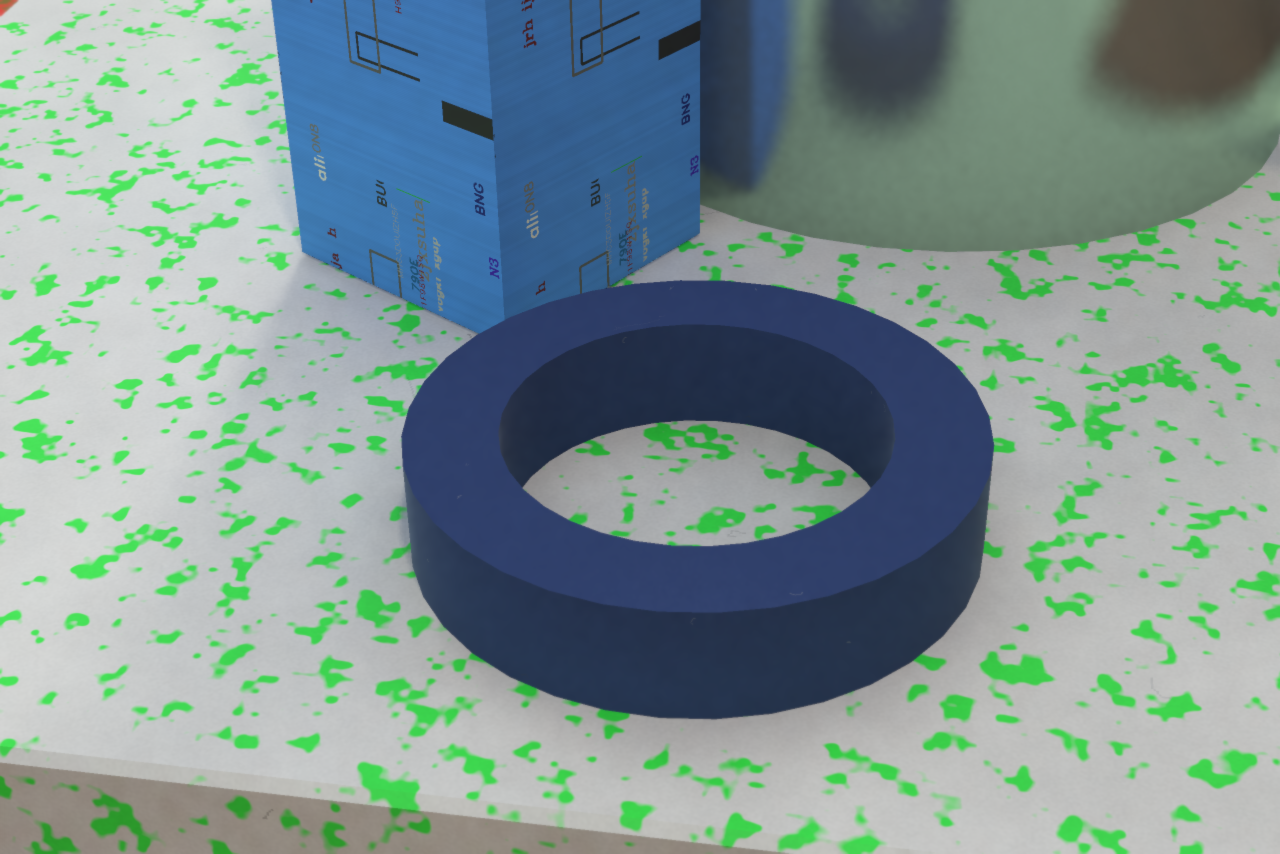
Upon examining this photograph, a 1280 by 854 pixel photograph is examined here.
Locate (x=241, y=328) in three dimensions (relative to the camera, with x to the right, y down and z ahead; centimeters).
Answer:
(-9.2, -2.3, 46.4)

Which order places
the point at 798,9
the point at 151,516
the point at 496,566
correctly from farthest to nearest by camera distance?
1. the point at 798,9
2. the point at 151,516
3. the point at 496,566

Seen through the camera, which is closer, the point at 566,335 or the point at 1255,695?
the point at 1255,695

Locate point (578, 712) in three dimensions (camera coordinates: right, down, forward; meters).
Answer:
(-0.011, 0.050, 0.353)

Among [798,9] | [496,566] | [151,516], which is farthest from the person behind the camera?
[798,9]

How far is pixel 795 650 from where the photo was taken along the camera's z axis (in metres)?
0.34

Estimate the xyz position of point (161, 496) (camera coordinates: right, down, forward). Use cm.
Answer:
(-9.8, 1.4, 40.9)

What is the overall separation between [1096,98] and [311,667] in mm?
231

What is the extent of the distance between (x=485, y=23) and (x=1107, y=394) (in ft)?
0.51

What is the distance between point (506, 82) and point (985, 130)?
0.392ft

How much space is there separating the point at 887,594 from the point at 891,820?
0.132 ft

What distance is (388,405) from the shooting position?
0.44 metres

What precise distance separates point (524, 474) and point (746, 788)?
98 millimetres

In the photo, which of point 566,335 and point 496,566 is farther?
point 566,335

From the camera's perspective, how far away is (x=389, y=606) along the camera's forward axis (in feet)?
1.24

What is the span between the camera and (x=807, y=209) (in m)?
0.49

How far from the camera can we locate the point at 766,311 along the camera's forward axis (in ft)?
1.38

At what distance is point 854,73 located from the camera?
46.8 centimetres

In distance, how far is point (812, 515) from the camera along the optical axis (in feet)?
1.31

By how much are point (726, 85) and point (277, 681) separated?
20.0 centimetres

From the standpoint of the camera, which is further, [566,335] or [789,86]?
[789,86]

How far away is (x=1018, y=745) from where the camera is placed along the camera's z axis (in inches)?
13.55

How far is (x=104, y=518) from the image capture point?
403 mm
